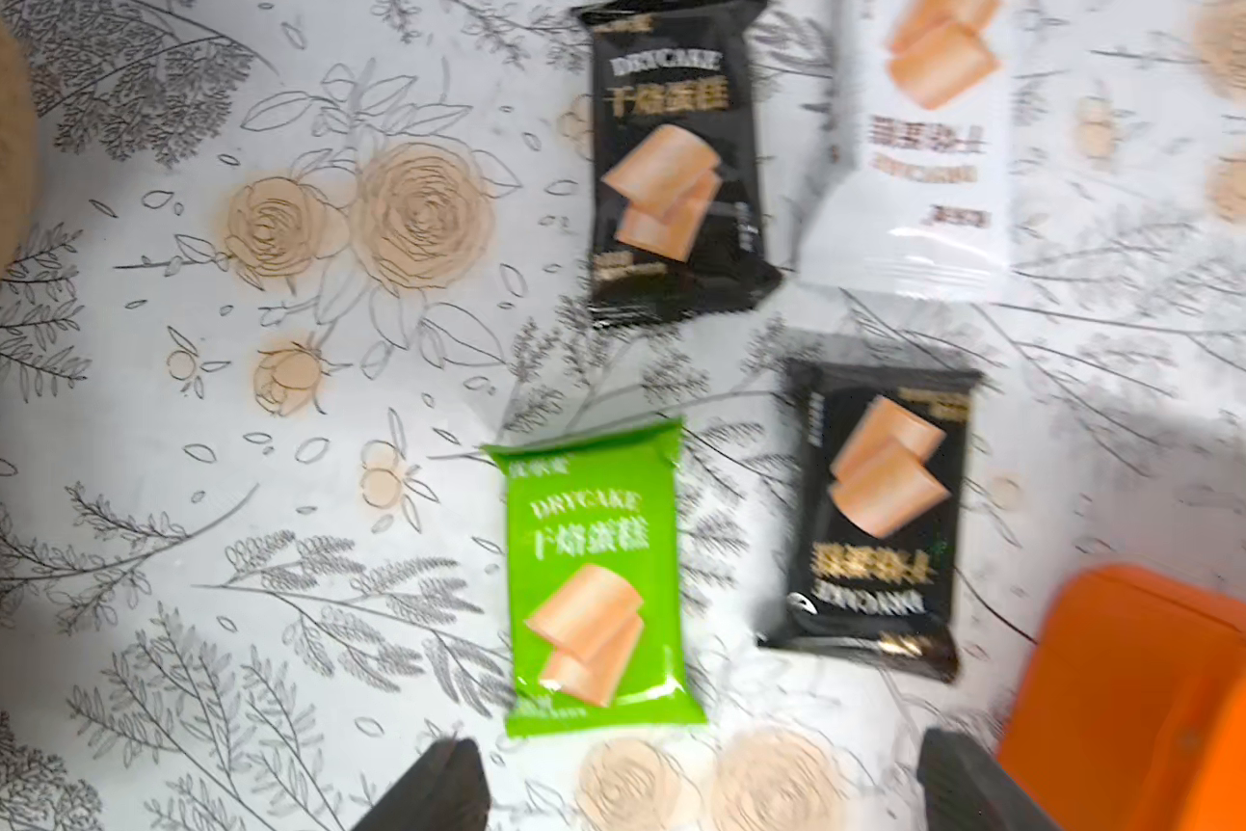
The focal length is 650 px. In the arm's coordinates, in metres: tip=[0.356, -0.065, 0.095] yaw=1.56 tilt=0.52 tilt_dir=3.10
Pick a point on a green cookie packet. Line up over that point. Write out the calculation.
Green cookie packet: pixel (592, 494)
Going straight down, the gripper lands at: (686, 618)
Gap right in the image ≈ -0.024 m
Gap up in the image ≈ 0.030 m
Image right, in the arm's axes = (cos(yaw), sin(yaw)) = (cos(1.56), sin(1.56)) = (0.011, 1.000)
Image up, in the arm's axes = (-sin(yaw), cos(yaw)) = (-1.000, 0.011)
Move = gap right · image right + gap up · image up = -0.024 · (0.011, 1.000) + 0.030 · (-1.000, 0.011) = (-0.030, -0.024) m
Target = tip + move = (0.356, -0.065) + (-0.030, -0.024) = (0.326, -0.089) m
Length of the move = √((-0.030)² + (-0.024)²) = 0.038 m
Lined up already (within 0.02 m)? 0.038 ≥ 0.02, so no
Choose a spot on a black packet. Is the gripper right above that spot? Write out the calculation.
Black packet: pixel (669, 40)
Going straight down, the gripper lands at: (686, 618)
Gap right in the image ≈ -0.004 m
Gap up in the image ≈ 0.140 m
Image right, in the arm's axes = (cos(yaw), sin(yaw)) = (cos(1.56), sin(1.56)) = (0.011, 1.000)
Image up, in the arm's axes = (-sin(yaw), cos(yaw)) = (-1.000, 0.011)
Move = gap right · image right + gap up · image up = -0.004 · (0.011, 1.000) + 0.140 · (-1.000, 0.011) = (-0.140, -0.002) m
Target = tip + move = (0.356, -0.065) + (-0.140, -0.002) = (0.216, -0.067) m
Length of the move = √((-0.140)² + (-0.002)²) = 0.140 m
Lined up (within 0.02 m)? 0.140 ≥ 0.02, so no
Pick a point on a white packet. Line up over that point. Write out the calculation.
White packet: pixel (906, 232)
Going straight down, the gripper lands at: (686, 618)
Gap right in the image ≈ 0.058 m
Gap up in the image ≈ 0.094 m
Image right, in the arm's axes = (cos(yaw), sin(yaw)) = (cos(1.56), sin(1.56)) = (0.011, 1.000)
Image up, in the arm's axes = (-sin(yaw), cos(yaw)) = (-1.000, 0.011)
Move = gap right · image right + gap up · image up = 0.058 · (0.011, 1.000) + 0.094 · (-1.000, 0.011) = (-0.093, 0.059) m
Target = tip + move = (0.356, -0.065) + (-0.093, 0.059) = (0.263, -0.006) m
Length of the move = √((-0.093)² + 0.059²) = 0.110 m
Lined up already (within 0.02 m)? 0.110 ≥ 0.02, so no
